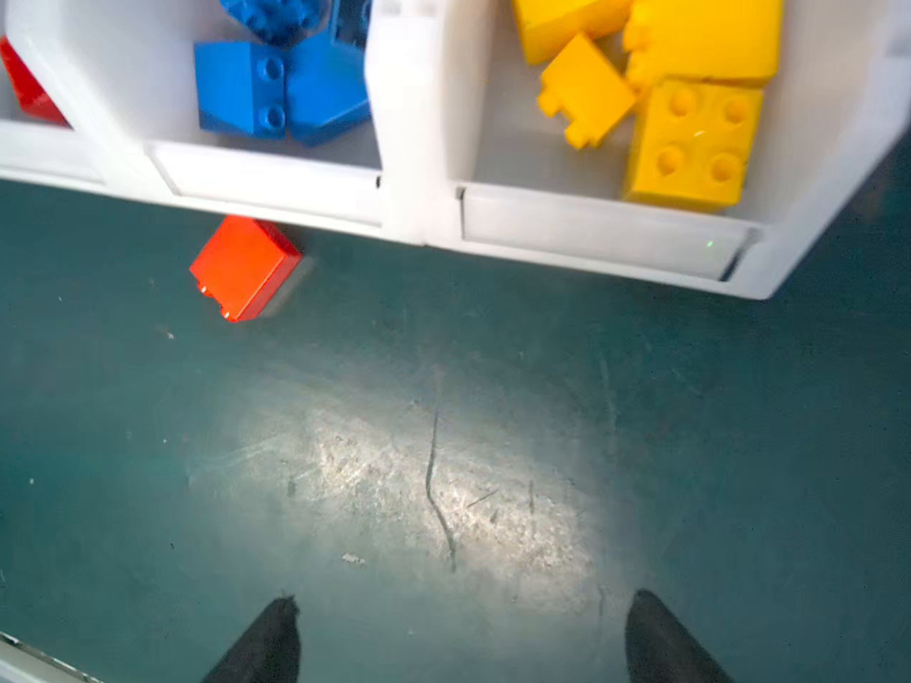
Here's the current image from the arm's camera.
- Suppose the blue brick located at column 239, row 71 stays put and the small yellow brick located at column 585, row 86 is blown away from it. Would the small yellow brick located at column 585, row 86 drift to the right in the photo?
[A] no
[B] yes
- B
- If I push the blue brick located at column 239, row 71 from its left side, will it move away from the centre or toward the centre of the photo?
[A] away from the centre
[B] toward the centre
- B
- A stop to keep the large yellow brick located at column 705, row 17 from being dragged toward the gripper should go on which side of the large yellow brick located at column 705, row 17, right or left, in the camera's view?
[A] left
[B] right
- A
